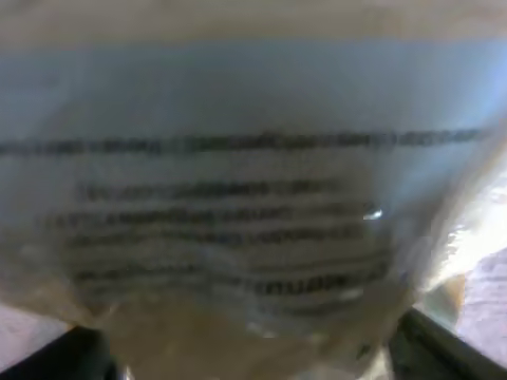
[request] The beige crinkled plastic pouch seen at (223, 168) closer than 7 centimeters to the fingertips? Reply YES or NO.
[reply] YES
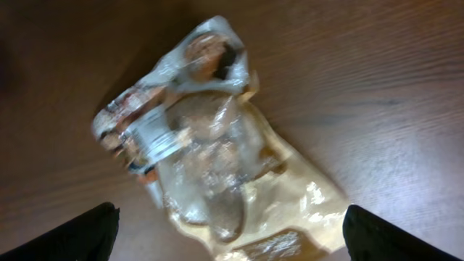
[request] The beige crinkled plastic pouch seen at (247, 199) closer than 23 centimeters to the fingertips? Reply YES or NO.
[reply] YES
